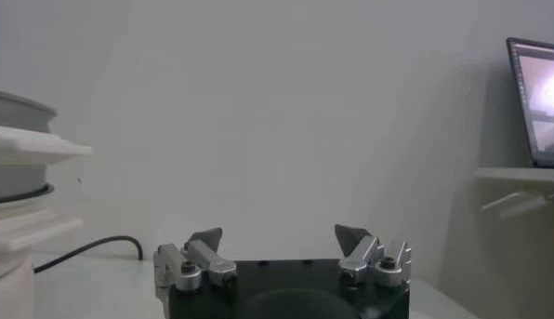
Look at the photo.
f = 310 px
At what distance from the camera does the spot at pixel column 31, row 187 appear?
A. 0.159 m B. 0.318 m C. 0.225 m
C
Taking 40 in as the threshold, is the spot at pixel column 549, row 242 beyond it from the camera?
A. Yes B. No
B
